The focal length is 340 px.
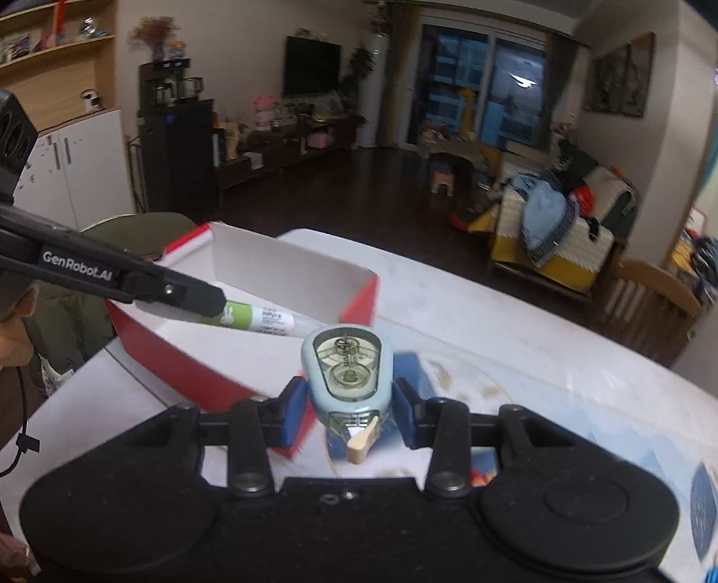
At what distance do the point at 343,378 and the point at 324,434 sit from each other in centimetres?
23.2

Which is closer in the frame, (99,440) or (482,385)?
(99,440)

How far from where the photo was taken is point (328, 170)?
11.338ft

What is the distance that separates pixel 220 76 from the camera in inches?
87.72

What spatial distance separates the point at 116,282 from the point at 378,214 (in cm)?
258.6

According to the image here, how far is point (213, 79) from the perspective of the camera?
7.153 ft

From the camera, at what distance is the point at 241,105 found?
2619 mm

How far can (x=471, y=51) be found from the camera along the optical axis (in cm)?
361.2

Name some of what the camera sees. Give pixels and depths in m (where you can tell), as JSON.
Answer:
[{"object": "box", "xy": [178, 359], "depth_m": 0.287}, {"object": "dispenser", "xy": [347, 368], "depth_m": 0.149}, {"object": "glue tube", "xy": [259, 319]}]

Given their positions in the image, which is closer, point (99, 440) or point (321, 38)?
point (99, 440)

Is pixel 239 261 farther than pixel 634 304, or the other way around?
pixel 634 304

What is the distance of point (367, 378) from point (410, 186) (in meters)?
3.398

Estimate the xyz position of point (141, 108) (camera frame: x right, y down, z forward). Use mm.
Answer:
(-1492, -1296, 1722)

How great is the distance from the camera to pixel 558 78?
125.65 inches

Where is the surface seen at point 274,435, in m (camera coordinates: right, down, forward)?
(-0.026, 0.043, 0.093)

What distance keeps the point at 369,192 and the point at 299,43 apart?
6.145ft

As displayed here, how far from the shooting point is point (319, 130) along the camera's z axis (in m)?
3.512

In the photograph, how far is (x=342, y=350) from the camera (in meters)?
0.160
